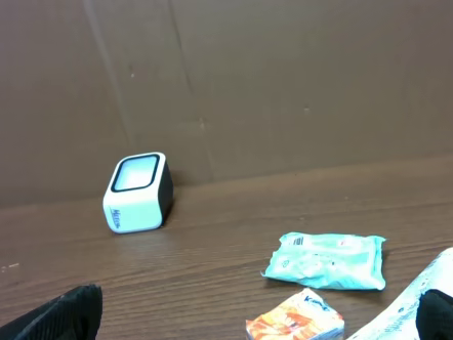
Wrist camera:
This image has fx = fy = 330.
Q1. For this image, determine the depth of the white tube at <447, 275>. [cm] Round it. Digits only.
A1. 27

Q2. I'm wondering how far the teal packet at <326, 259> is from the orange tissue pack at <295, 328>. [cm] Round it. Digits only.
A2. 10

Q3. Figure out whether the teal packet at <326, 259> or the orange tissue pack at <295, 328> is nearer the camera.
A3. orange tissue pack

